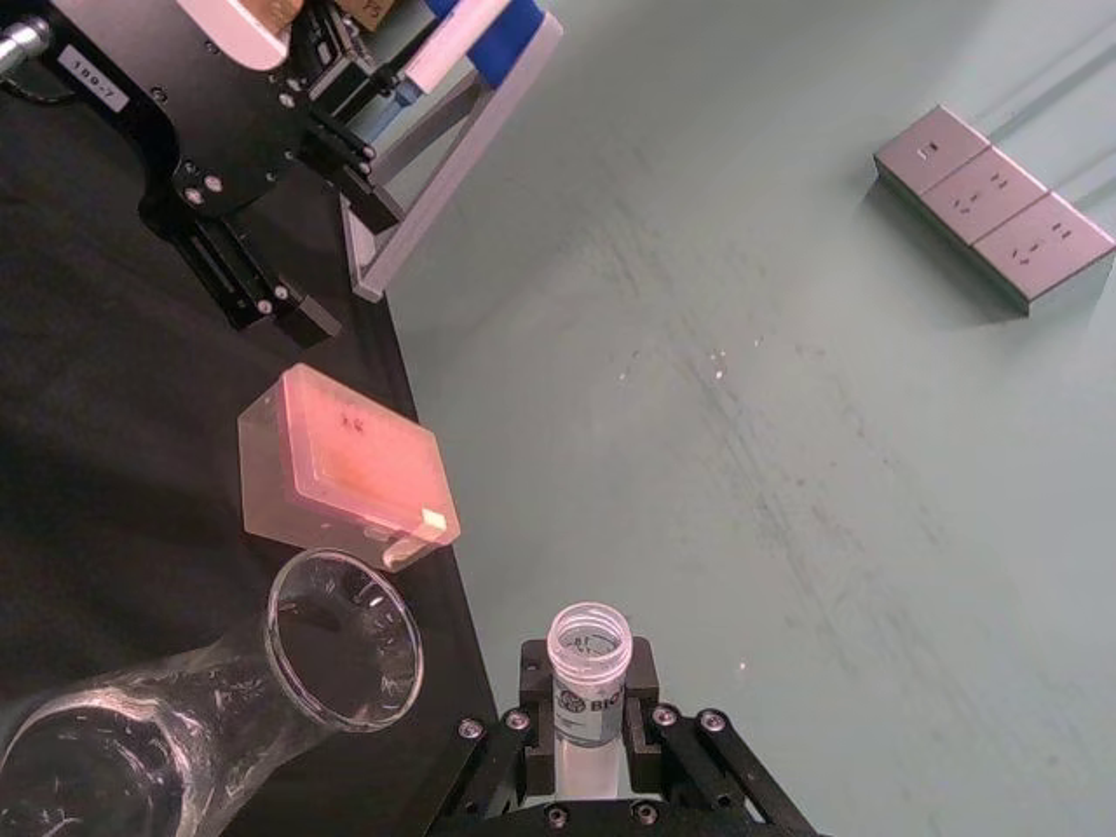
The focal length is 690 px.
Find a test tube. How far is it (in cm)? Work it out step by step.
Position in the image: (590, 635)
Edge pixels: (555, 700), (623, 700)
Size in the image = 623 - 555 = 68 px
True size ≈ 1.4 cm
Depth = focal length · true size / size in the image = 690 · 1.4 / 68 = 14.2 cm
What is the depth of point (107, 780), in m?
0.17
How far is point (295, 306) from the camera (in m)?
0.26
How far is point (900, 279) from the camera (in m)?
0.74
